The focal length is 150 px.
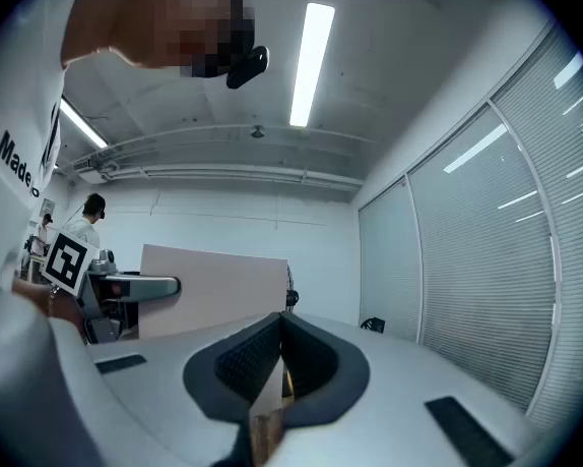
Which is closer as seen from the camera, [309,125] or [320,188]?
[309,125]

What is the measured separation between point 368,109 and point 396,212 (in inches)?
69.19

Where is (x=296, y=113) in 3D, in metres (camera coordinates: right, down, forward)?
(0.071, -1.333, 1.451)

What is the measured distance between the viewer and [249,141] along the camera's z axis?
7.760ft

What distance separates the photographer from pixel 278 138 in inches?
98.28

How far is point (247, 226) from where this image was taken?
8.703 feet

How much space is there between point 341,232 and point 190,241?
2783mm

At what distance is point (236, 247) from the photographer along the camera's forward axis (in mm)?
2523

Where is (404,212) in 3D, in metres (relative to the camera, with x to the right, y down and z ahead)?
(1.322, -0.243, 1.579)

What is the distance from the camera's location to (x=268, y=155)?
2.873 meters

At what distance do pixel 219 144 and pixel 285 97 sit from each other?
1666 mm

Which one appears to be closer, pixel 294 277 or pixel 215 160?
pixel 294 277

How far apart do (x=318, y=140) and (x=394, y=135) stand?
142.3 cm

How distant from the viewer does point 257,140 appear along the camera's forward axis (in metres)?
2.386

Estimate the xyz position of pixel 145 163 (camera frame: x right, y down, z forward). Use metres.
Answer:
(-3.414, -1.670, 2.527)

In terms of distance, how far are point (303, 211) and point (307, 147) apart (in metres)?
1.174

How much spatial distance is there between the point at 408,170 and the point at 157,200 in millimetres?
4388

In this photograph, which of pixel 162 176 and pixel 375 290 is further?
pixel 162 176

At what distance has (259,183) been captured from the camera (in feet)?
9.671

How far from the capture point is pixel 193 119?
2.325 metres

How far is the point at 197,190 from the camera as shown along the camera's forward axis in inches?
108.87

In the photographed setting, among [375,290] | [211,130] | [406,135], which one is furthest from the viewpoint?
[211,130]

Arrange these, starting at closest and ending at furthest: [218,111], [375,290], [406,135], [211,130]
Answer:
1. [406,135]
2. [375,290]
3. [218,111]
4. [211,130]
